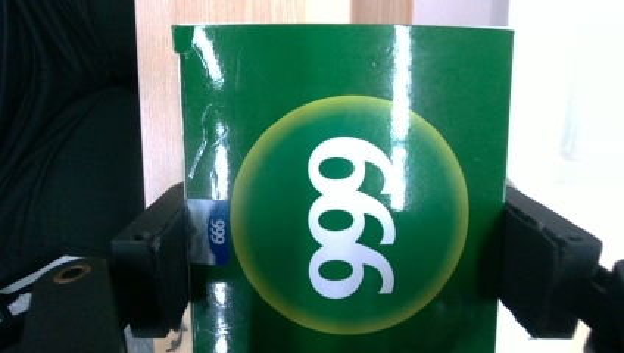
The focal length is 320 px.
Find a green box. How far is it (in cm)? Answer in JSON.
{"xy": [348, 115], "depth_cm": 7.2}
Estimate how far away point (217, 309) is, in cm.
7.7
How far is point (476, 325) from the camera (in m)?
0.08
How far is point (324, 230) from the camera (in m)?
0.07
